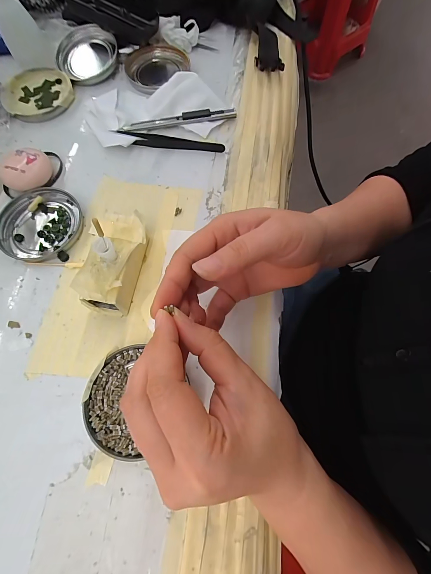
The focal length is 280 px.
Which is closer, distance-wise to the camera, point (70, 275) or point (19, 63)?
point (70, 275)

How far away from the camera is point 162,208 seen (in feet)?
0.909

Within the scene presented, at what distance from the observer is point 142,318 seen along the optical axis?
23.8 centimetres

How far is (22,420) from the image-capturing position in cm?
21.4

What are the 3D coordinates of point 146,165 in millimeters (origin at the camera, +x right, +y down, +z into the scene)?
(-75, -131, 296)

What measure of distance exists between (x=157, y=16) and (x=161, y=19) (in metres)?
0.020

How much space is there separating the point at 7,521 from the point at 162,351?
0.183 meters

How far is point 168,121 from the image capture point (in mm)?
310

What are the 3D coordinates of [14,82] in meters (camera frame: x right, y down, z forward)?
(-0.244, -0.249, 0.335)

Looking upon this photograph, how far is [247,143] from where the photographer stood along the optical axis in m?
0.298

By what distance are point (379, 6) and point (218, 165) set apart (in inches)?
77.84

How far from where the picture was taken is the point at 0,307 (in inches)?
9.62

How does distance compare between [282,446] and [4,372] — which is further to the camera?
[4,372]

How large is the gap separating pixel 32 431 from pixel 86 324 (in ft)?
0.286

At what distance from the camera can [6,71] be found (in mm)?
354

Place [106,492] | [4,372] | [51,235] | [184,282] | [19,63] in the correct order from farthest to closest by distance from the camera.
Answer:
[19,63], [51,235], [4,372], [106,492], [184,282]

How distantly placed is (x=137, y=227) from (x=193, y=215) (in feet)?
0.211

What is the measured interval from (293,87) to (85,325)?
1.172 feet

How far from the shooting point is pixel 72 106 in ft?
1.066

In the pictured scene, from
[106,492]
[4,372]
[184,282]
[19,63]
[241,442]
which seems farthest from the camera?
[19,63]

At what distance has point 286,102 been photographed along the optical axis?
32.4 cm

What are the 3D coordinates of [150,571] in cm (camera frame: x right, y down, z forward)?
(-4.3, 18.7, 18.1)

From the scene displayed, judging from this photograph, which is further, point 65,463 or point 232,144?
point 232,144
